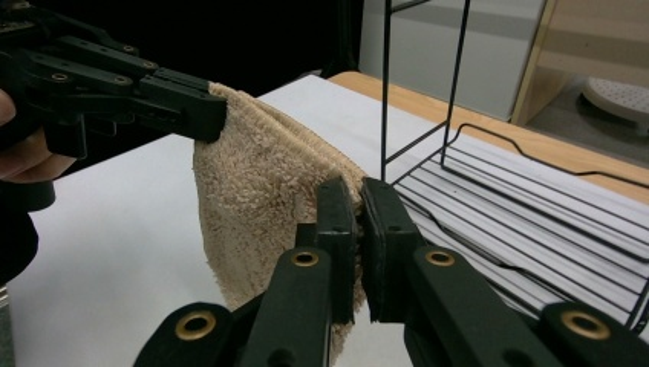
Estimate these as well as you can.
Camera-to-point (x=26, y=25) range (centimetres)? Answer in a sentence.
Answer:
The camera is 15.8 cm from point (x=26, y=25).
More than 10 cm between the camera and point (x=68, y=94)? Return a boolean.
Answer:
true
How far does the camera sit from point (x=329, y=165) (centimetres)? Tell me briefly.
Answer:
Somewhere near 11.8 cm.
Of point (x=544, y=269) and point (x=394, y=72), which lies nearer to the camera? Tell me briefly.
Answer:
Point (x=544, y=269), it seems.
